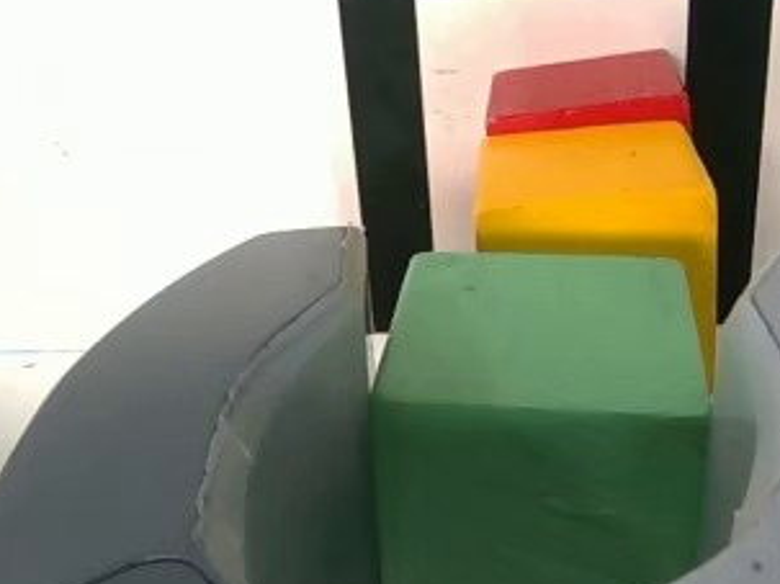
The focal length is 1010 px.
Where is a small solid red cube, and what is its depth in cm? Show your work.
Position in the image: (616, 88)
Endpoints: (491, 96), (684, 88)
Apparent span = √((684 - 491)² + (96 - 88)²) = 193 px
True span ≈ 4.1 cm
Distance = focal length × true span / apparent span = 1010 × 4.1 / 193 = 21.5 cm
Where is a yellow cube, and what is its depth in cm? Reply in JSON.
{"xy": [593, 189], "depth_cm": 17.1}
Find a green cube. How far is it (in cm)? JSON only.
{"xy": [601, 461], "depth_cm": 11.6}
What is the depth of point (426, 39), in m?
0.236
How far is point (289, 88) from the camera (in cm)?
24.6
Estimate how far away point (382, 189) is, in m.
0.255
